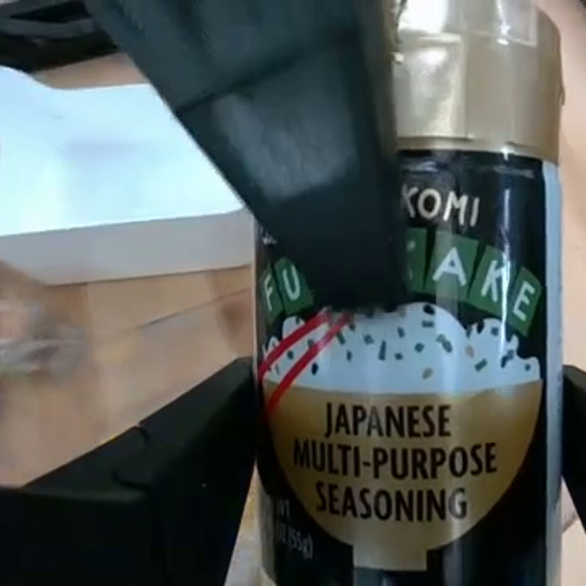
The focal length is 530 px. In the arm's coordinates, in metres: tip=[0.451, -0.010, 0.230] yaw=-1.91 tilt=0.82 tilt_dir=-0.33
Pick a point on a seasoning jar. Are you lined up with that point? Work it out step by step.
Seasoning jar: at (406, 406)
Where the gripper would land if it went straight down: (410, 386)
Error right in the image: about -0.003 m
Error up in the image: about -0.012 m
Image right, in the arm's axes = (cos(yaw), sin(yaw)) = (cos(-1.91), sin(-1.91)) = (-0.333, -0.943)
Image up, in the arm's axes = (-sin(yaw), cos(yaw)) = (0.943, -0.333)
Move = error right * image right + error up * image up = -0.003 * (-0.333, -0.943) + (-0.012) * (0.943, -0.333) = (-0.010, 0.007) m
Target = tip + move = (0.451, -0.010) + (-0.010, 0.007) = (0.441, -0.003) m
Length of the move = sqrt((-0.010)^2 + 0.007^2) = 0.012 m
Lined up (within 0.02 m)? 0.012 < 0.02, so yes
